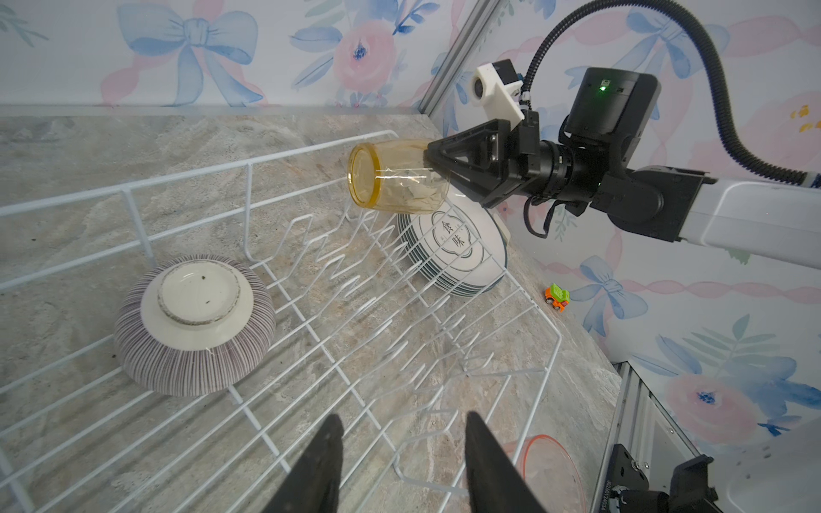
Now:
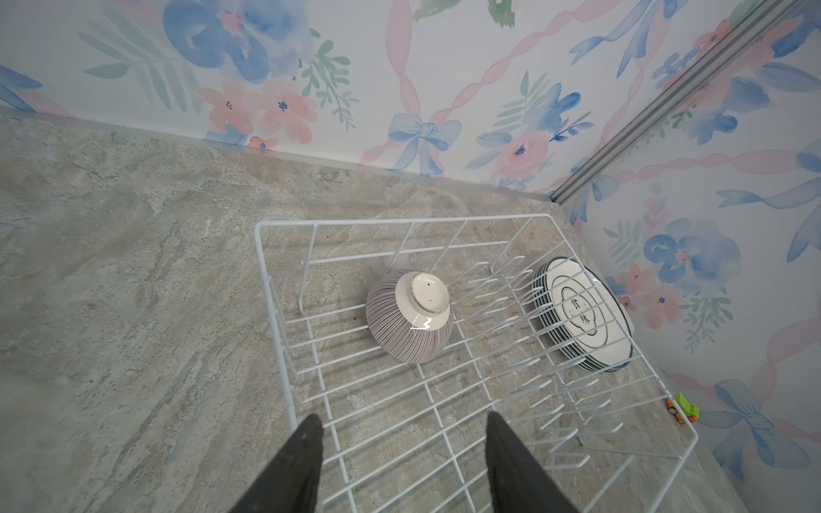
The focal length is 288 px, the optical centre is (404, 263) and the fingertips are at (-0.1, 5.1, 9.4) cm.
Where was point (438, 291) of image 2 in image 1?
[224, 283]
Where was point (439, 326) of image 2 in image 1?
[232, 335]
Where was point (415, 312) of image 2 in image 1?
[179, 331]
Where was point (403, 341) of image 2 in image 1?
[175, 376]
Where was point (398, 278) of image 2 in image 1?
[149, 282]
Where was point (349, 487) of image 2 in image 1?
out of view
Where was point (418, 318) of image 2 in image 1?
[187, 337]
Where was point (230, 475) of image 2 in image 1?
out of view
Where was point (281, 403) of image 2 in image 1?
out of view
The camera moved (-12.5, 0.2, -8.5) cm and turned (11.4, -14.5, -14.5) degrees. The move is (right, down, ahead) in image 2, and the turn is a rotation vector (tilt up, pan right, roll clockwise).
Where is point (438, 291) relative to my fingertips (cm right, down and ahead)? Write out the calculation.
In image 1: (224, 283)
Lens distortion: small
Corrected for the turn = (224, 283) rotated by (-11.4, 14.5, 14.5) degrees = (304, 303)
Shift in x = 304 - 438 = -134 px
Pixels from centre = 304 - 404 = -100 px
Depth = (focal length × move right - pixels from centre × move ahead) / shift = (288 × (-12.5) - (-100) × (-8.5)) / (-134) = (-3600 - 850) / (-134) = -4450 / (-134) = 33.2 cm
Right of the camera ≈ 4.0 cm
Down from the camera ≈ 3.1 cm
From the fingertips = (right, down, depth) - fingertips = (4.0, 3.1, 33.2) - (-0.1, 5.1, 9.4) = (4.1, -2.0, 23.8) cm
Between the fingers? no
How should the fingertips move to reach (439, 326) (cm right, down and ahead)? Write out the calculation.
In image 1: (232, 335)
Lens distortion: small
Corrected for the turn = (232, 335) rotated by (-11.4, 14.5, 14.5) degrees = (295, 352)
Shift in x = 295 - 439 = -144 px
Pixels from centre = 295 - 404 = -109 px
Depth = (focal length × move right - pixels from centre × move ahead) / shift = (288 × (-12.5) - (-109) × (-8.5)) / (-144) = (-3600 - 926.5) / (-144) = -4526.5 / (-144) = 31.4 cm
Right of the camera ≈ 3.9 cm
Down from the camera ≈ 6.5 cm
From the fingertips = (right, down, depth) - fingertips = (3.9, 6.5, 31.4) - (-0.1, 5.1, 9.4) = (4.0, 1.4, 22.0) cm
Between the fingers? no
